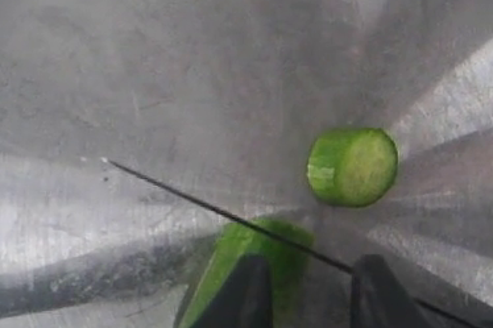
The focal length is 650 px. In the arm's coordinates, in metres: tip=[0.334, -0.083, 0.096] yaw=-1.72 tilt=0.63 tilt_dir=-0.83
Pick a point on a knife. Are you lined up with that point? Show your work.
Knife: at (215, 208)
Where the gripper would land if lowered straight down: (221, 273)
Gap right in the picture ≈ -0.002 m
Gap up in the picture ≈ 0.017 m
Picture right, in the arm's axes = (cos(yaw), sin(yaw)) = (cos(-1.72), sin(-1.72)) = (-0.149, -0.989)
Picture up, in the arm's axes = (-sin(yaw), cos(yaw)) = (0.989, -0.149)
Move = gap right × picture right + gap up × picture up = -0.002 × (-0.149, -0.989) + 0.017 × (0.989, -0.149) = (0.017, -0.001) m
New position = tip + move = (0.334, -0.083) + (0.017, -0.001) = (0.351, -0.084) m
Length of the move = √(0.017² + (-0.001)²) = 0.017 m
Lined up (within 0.02 m)? 0.017 < 0.02, so yes
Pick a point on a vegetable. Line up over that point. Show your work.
Vegetable: at (352, 166)
Where the gripper would land if lowered straight down: (221, 273)
Gap right in the picture ≈ 0.033 m
Gap up in the picture ≈ 0.028 m
Picture right, in the arm's axes = (cos(yaw), sin(yaw)) = (cos(-1.72), sin(-1.72)) = (-0.149, -0.989)
Picture up, in the arm's axes = (-sin(yaw), cos(yaw)) = (0.989, -0.149)
Move = gap right × picture right + gap up × picture up = 0.033 × (-0.149, -0.989) + 0.028 × (0.989, -0.149) = (0.023, -0.037) m
New position = tip + move = (0.334, -0.083) + (0.023, -0.037) = (0.357, -0.120) m
Length of the move = √(0.023² + (-0.037)²) = 0.044 m
Lined up before moving (within 0.02 m)? 0.044 ≥ 0.02, so no
